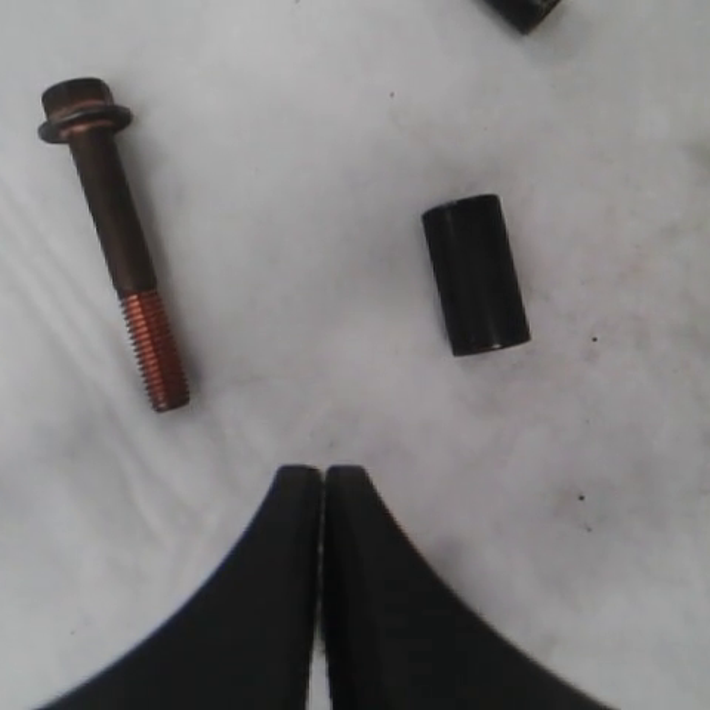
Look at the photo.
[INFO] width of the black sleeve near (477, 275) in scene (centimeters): 1.7
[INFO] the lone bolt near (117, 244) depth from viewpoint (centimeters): 16.1
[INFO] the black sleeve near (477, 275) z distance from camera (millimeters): 161
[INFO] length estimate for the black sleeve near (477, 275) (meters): 0.034
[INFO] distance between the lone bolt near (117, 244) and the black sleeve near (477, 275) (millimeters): 80
